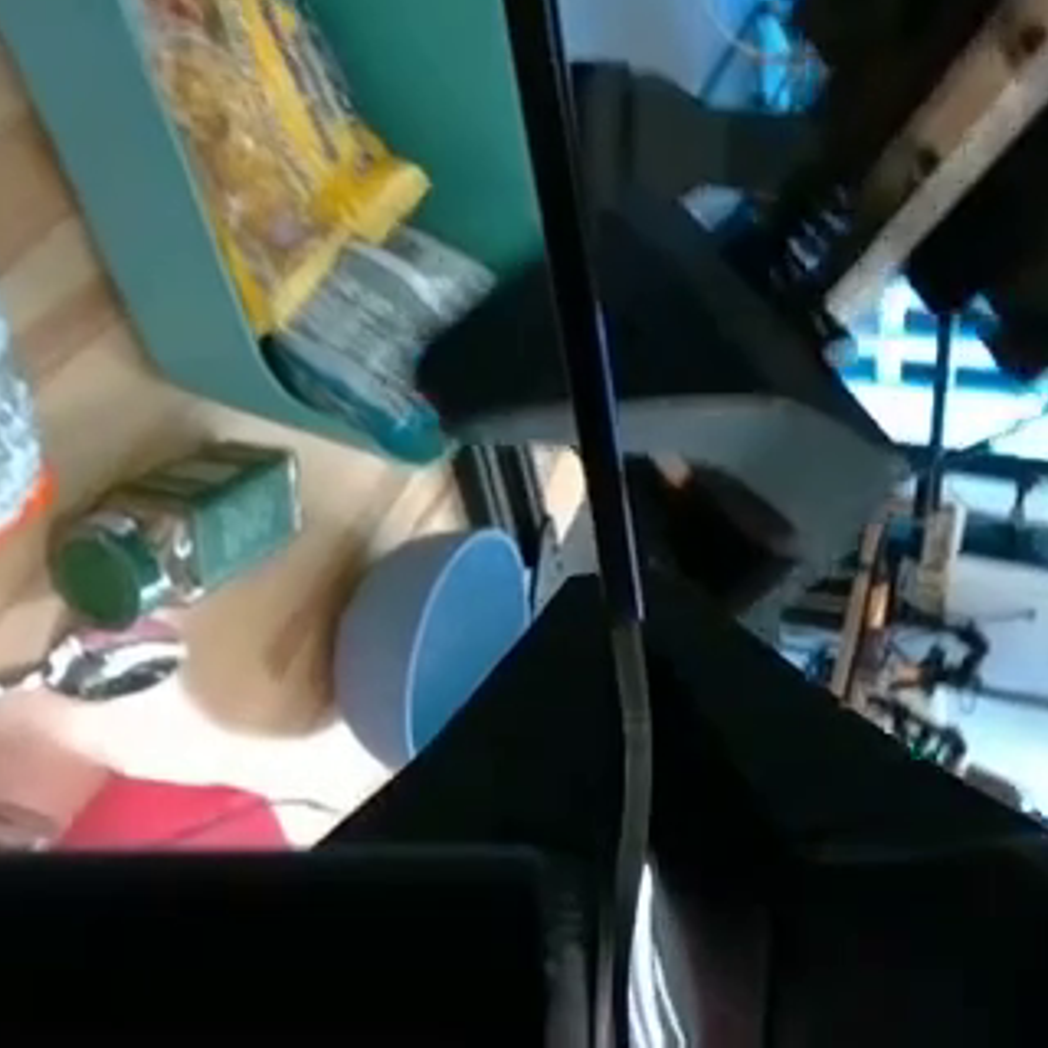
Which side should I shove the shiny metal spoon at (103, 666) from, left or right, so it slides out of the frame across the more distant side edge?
left
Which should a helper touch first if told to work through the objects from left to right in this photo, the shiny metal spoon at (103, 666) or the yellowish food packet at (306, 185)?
the shiny metal spoon
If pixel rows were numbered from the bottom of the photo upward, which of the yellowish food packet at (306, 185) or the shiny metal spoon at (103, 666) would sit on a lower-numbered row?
the shiny metal spoon
